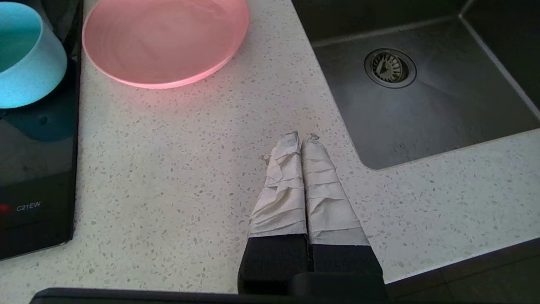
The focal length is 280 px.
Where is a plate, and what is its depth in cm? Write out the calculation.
Location: (164, 38)
Edges: (83, 44), (241, 44)
Apparent size = 241 - 83 = 158 px
Physical size ≈ 18.7 cm
Depth = focal length * physical size / apparent size = 280 * 18.7 / 158 = 33.1 cm
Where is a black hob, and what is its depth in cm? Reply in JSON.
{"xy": [33, 168], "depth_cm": 28.0}
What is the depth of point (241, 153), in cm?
28.9
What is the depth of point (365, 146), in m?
0.538
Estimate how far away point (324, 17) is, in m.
0.607
